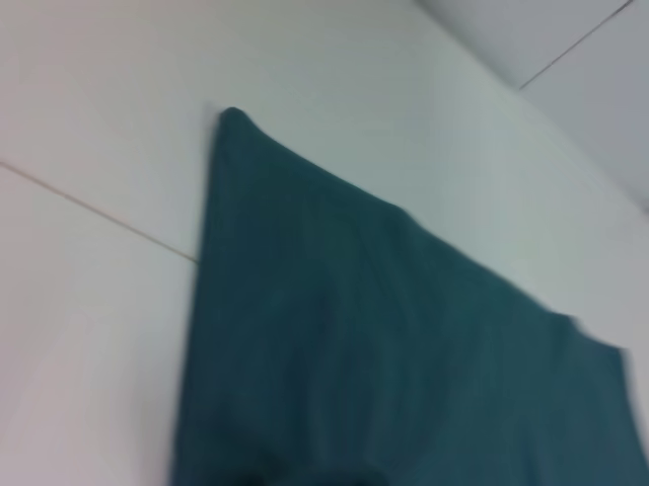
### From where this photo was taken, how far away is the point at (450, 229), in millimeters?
563 mm.

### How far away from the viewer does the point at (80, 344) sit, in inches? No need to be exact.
11 in.

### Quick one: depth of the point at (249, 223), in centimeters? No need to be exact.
38 cm.

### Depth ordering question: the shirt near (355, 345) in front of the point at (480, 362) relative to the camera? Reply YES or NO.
YES.

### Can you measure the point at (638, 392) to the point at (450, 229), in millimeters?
313 mm.

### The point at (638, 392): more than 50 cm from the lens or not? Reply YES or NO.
YES.

